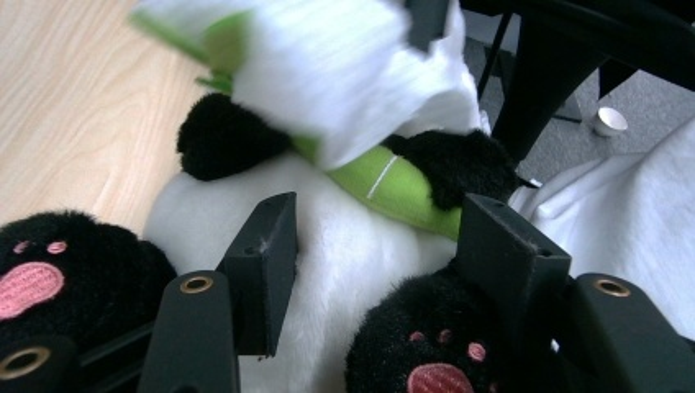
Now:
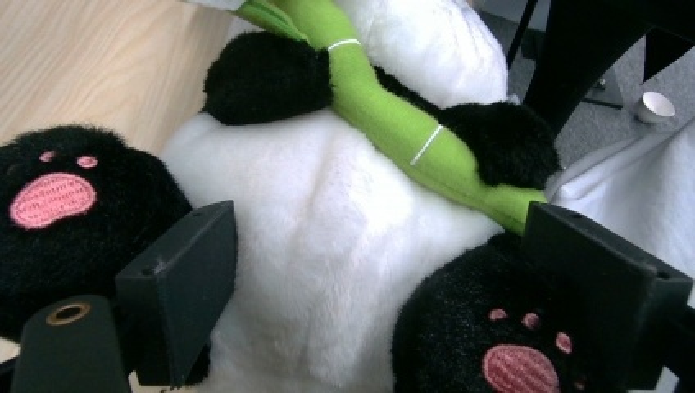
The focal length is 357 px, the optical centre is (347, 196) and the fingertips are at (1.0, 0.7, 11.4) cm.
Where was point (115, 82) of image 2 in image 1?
[106, 116]
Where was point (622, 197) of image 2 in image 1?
[594, 216]
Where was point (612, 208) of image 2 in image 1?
[585, 227]
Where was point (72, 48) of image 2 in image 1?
[58, 81]
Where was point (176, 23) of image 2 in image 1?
[165, 55]
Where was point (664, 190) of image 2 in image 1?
[628, 209]
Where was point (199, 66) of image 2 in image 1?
[189, 99]
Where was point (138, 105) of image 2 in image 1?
[130, 140]
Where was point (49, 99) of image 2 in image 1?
[36, 135]
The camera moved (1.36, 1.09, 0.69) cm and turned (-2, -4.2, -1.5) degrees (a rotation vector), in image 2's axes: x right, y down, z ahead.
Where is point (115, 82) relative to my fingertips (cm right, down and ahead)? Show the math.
In image 1: (106, 116)
Lens distortion: small
With the camera's turn undone = (106, 116) rotated by (2, 4.2, 1.5) degrees = (143, 101)
Disparity in x = 143 - 115 = 28 px
Pixels from centre = 143 - 347 = -204 px
Depth = (focal length · move right - pixels from centre · move ahead) / disparity = (357 · 1.36 - (-204) · 0.69) / 28 = (485.52 - (-140.76)) / 28 = 626.28 / 28 = 22.4 cm
Right of the camera ≈ -14.7 cm
Down from the camera ≈ -7.2 cm
Offset = (right, down, depth) - fingertips = (-14.7, -7.2, 22.4) - (1.0, 0.7, 11.4) = (-15.7, -7.9, 11.0) cm
Between the fingers? no
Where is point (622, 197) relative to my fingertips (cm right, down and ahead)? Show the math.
In image 1: (594, 216)
Lens distortion: small
With the camera's turn undone = (594, 216) rotated by (2, 4.2, 1.5) degrees = (634, 211)
Disparity in y = 211 - 197 = 14 px
Pixels from centre = 211 - 196 = 15 px
Depth = (focal length · move down - pixels from centre · move ahead) / disparity = (357 · 1.09 - 15 · 0.69) / 14 = (389.13 - 10.35) / 14 = 378.78 / 14 = 27.1 cm
Right of the camera ≈ 21.1 cm
Down from the camera ≈ 0.0 cm
Offset = (right, down, depth) - fingertips = (21.1, 0.0, 27.1) - (1.0, 0.7, 11.4) = (20.1, -0.7, 15.7) cm
Between the fingers? no
